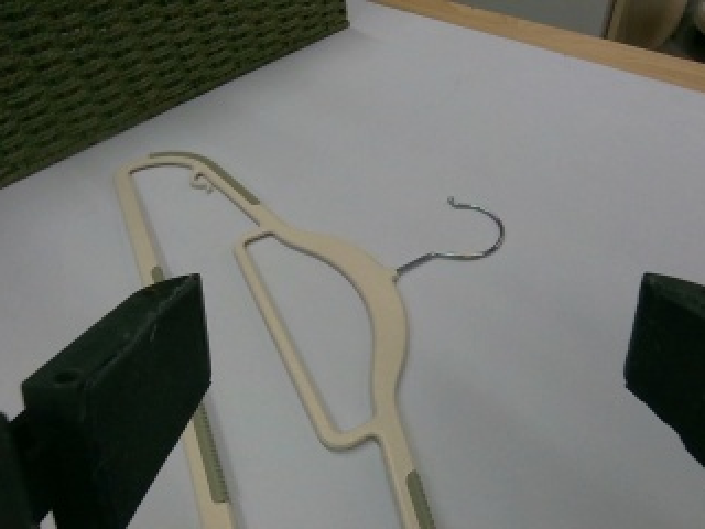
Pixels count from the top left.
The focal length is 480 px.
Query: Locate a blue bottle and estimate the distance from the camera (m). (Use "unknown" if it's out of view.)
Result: unknown
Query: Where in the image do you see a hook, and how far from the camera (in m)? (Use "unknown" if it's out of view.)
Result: (501,232), 0.286 m
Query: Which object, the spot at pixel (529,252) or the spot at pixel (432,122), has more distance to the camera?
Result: the spot at pixel (432,122)
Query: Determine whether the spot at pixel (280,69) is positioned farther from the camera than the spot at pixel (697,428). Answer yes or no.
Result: yes
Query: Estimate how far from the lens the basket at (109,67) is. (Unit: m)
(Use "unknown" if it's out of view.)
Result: 0.383 m
